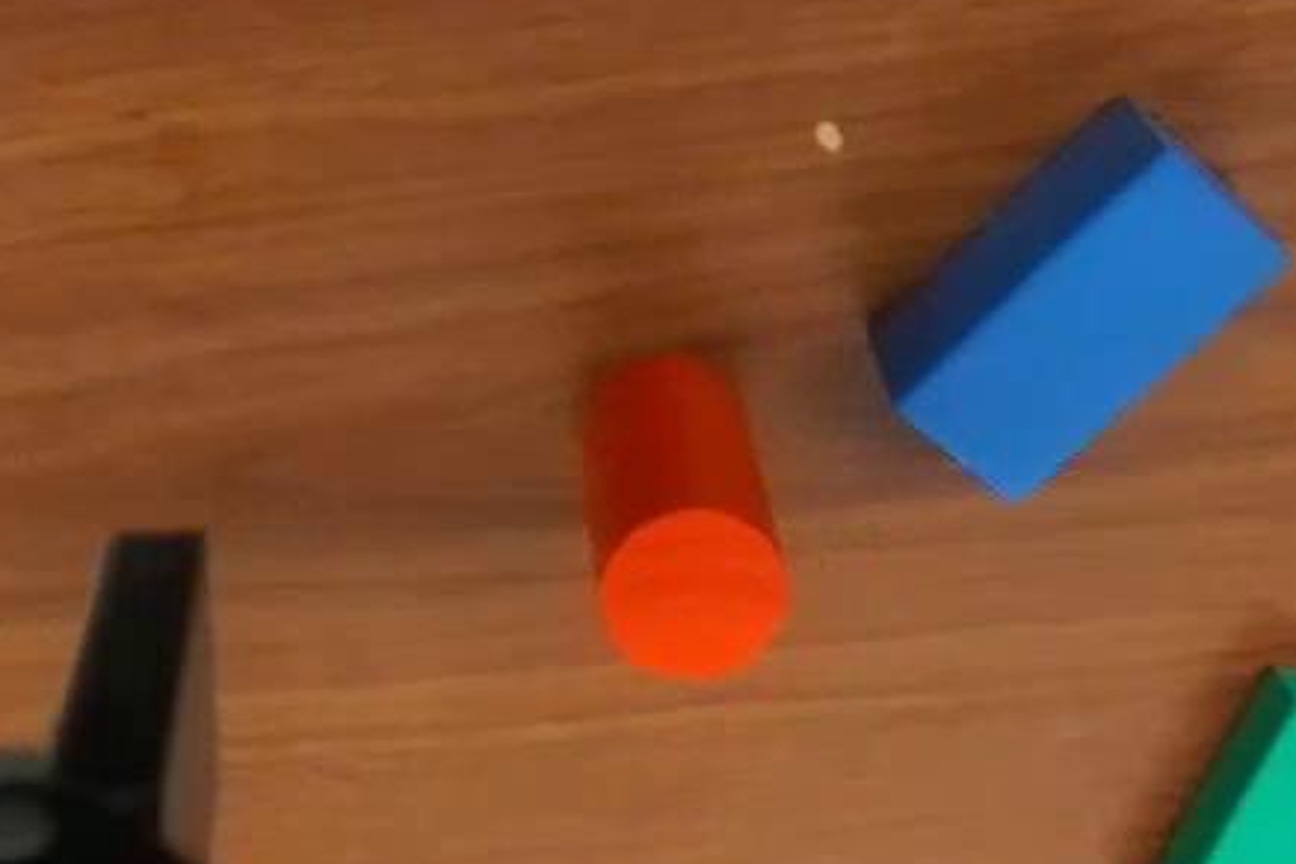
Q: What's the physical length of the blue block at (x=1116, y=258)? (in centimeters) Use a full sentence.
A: The estimate for the length of the blue block at (x=1116, y=258) is 6.0 centimeters.
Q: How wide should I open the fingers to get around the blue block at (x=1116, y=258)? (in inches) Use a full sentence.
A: The real width of the blue block at (x=1116, y=258) is roughly 1.5 inches.
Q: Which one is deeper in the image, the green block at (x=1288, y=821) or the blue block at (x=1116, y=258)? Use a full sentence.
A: Of the two, the blue block at (x=1116, y=258) and the green block at (x=1288, y=821), the farther is the green block.
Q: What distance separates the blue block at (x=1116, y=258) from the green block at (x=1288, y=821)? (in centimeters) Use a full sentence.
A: Measured point to point, the blue block at (x=1116, y=258) and the green block at (x=1288, y=821) are 12.7 centimeters apart.
